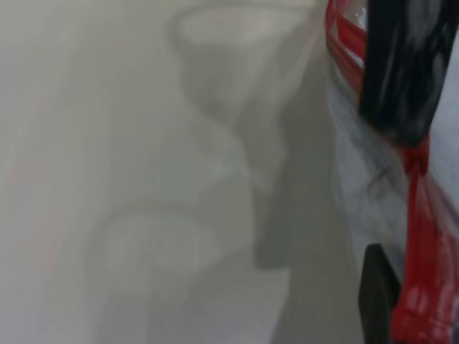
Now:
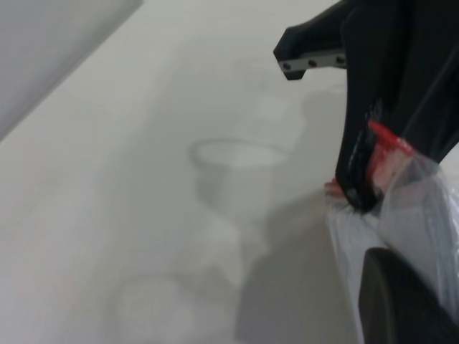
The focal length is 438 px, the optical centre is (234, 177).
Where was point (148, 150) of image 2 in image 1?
out of view
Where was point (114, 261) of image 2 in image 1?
[59, 121]
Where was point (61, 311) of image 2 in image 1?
[0, 187]
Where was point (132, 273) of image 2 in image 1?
[84, 133]
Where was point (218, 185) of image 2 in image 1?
[183, 9]
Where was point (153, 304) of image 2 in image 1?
[115, 167]
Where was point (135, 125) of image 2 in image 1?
out of view
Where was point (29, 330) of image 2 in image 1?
out of view
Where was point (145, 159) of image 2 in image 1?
out of view
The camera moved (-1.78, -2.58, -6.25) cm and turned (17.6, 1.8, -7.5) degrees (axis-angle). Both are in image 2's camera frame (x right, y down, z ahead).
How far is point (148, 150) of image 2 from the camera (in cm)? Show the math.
Same point in image 1: out of view, so can't triangulate
Depth ≈ 35.2 cm
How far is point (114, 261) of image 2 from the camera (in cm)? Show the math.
Same point in image 1: (59, 121)
Lens distortion: small
Without the rotation = (59, 121) rotated by (-17.6, -1.8, 7.5) degrees = (43, 233)
Shift in x = 43 − 114 = -71 px
Pixels from centre = 43 − 234 = -191 px
Depth = (focal length × move right − pixels from centre × move ahead) / shift = (438 × (-1.78) − (-191) × (-6.25)) / (-71) = (-779.64 − 1193.75) / (-71) = -1973.39 / (-71) = 27.8 cm
